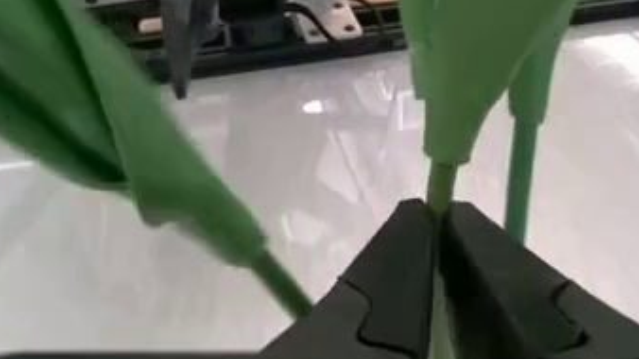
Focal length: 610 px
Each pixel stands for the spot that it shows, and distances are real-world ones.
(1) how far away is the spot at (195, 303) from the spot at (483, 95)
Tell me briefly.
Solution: My estimate is 26.0 cm.
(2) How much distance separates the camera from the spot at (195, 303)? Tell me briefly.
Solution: Maybe 33.0 cm.
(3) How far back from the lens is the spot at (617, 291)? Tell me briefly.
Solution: The depth is 30.5 cm.
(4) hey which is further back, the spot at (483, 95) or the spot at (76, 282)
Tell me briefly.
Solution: Probably the spot at (76, 282).
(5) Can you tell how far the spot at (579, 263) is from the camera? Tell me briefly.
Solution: 32.4 cm from the camera.
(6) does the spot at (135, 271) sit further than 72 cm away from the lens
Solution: No.
